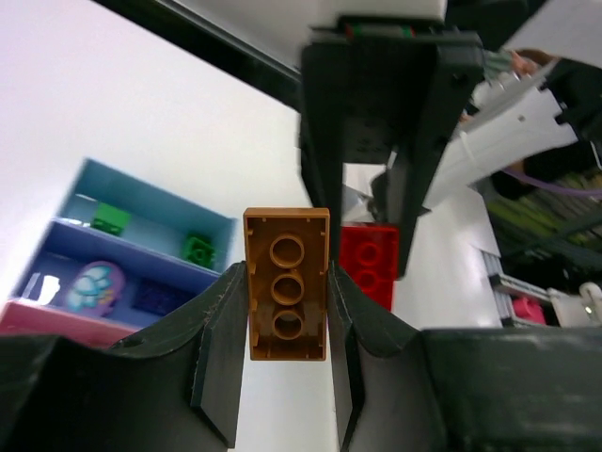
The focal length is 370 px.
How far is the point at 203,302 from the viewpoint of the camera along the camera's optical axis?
4.00 inches

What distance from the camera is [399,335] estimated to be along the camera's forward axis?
0.251 feet

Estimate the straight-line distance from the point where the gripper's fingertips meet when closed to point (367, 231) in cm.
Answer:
7.4

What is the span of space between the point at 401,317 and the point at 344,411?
1.925 ft

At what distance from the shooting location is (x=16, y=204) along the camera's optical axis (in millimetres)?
367

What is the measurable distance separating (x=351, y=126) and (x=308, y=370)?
37.1 centimetres

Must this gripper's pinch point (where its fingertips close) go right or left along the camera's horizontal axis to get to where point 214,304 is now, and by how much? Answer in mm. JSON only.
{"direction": "left", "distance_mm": 18}

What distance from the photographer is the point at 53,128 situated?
42.2 cm

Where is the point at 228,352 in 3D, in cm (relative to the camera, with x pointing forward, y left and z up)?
(10.4, 2.2, -3.6)

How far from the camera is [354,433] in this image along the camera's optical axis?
0.259 feet

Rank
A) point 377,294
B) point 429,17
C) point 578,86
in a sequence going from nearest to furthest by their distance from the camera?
1. point 429,17
2. point 377,294
3. point 578,86

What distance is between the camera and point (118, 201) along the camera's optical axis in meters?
0.410

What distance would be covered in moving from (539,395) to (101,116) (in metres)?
0.539

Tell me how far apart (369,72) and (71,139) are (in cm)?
39.6

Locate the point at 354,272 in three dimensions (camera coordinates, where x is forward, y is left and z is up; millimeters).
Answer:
(213, -29, -27)

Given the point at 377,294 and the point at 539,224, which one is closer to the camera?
the point at 377,294

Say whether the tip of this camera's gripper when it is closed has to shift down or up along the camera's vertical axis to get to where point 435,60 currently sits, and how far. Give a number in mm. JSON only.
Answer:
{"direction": "up", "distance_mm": 93}

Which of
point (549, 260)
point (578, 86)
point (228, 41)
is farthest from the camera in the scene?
point (549, 260)

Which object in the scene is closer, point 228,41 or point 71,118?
point 71,118

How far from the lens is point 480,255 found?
36.46 inches

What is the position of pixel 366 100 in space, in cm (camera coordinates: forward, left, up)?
(19.4, -3.3, 6.6)

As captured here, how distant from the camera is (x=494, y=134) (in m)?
0.438

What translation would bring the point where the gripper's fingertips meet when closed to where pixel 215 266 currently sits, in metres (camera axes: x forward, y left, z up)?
(0.268, 0.094, -0.027)

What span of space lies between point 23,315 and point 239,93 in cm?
47.8

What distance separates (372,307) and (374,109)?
0.444 ft

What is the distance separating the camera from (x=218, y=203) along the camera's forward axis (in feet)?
1.696

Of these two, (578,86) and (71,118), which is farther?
(71,118)
